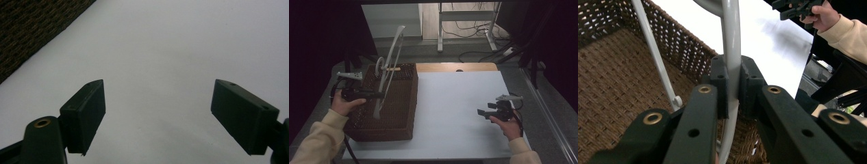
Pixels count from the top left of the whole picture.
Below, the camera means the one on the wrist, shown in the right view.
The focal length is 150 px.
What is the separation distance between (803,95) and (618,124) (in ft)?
1.713

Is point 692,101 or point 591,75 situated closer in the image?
point 692,101

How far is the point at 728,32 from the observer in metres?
0.090

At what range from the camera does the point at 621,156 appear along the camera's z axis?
45 millimetres

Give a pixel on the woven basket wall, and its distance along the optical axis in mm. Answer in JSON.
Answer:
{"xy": [680, 44], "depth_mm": 262}

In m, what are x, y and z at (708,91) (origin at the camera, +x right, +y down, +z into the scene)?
(-0.007, 0.005, 0.079)

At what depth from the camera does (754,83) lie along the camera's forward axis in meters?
0.085

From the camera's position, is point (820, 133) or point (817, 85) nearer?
point (820, 133)

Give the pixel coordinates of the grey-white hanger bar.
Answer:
(731, 41)

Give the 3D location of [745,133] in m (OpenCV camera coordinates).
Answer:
(0.048, 0.104, 0.305)

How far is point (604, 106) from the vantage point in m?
0.245

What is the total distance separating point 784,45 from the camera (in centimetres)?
52.7

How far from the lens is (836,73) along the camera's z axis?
0.547 meters

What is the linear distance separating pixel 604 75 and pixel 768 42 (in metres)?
0.458

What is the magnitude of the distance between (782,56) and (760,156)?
38.4 centimetres

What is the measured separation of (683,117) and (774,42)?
51.7 cm

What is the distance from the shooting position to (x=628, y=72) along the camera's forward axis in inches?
11.20

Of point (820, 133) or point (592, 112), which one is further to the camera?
point (592, 112)

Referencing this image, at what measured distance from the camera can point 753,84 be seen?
3.34 inches
